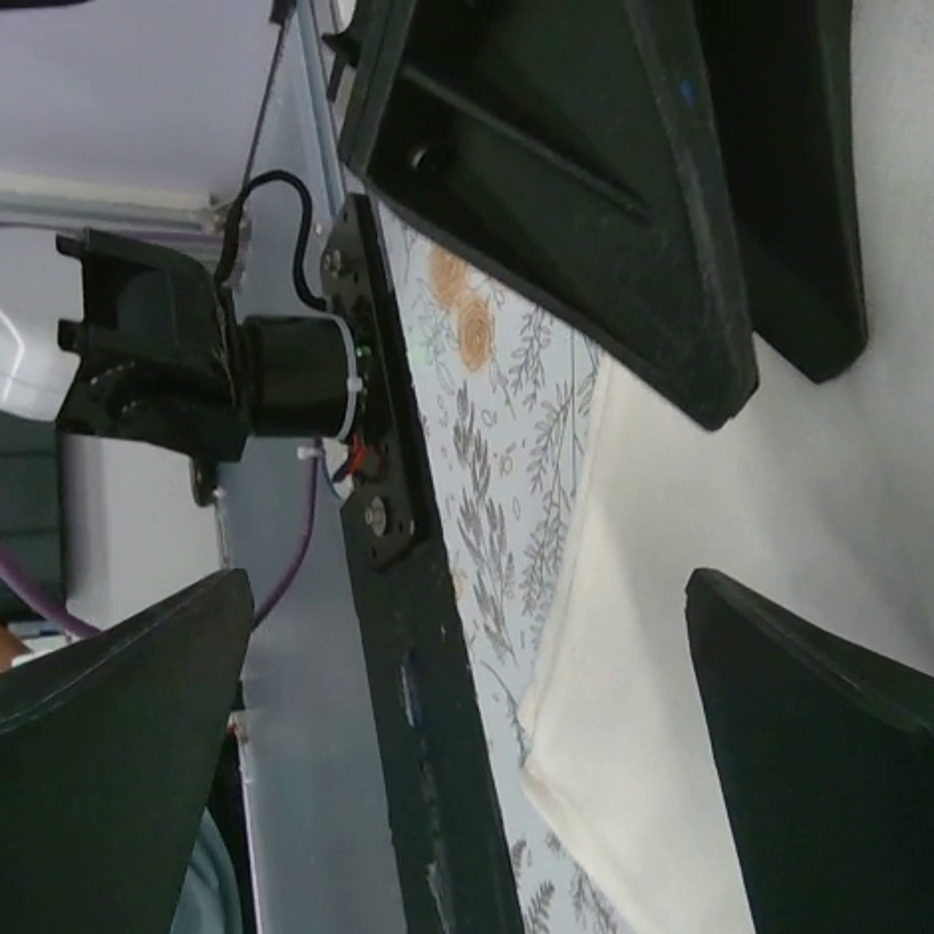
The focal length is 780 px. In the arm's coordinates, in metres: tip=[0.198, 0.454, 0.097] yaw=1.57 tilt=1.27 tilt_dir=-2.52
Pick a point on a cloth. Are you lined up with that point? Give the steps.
Cloth: at (913, 501)
Where the gripper would land if lowered vertically: (747, 569)
Gap right in the picture ≈ 0.042 m
Gap up in the picture ≈ 0.016 m
Picture right, in the arm's axes = (cos(yaw), sin(yaw)) = (cos(1.57), sin(1.57)) = (0.001, 1.000)
Picture up, in the arm's axes = (-sin(yaw), cos(yaw)) = (-1.000, 0.001)
Move = gap right · picture right + gap up · picture up = 0.042 · (0.001, 1.000) + 0.016 · (-1.000, 0.001) = (-0.016, 0.042) m
Target = tip + move = (0.198, 0.454) + (-0.016, 0.042) = (0.182, 0.496) m
Length of the move = √((-0.016)² + 0.042²) = 0.045 m
Lined up (within 0.02 m)? 0.045 ≥ 0.02, so no
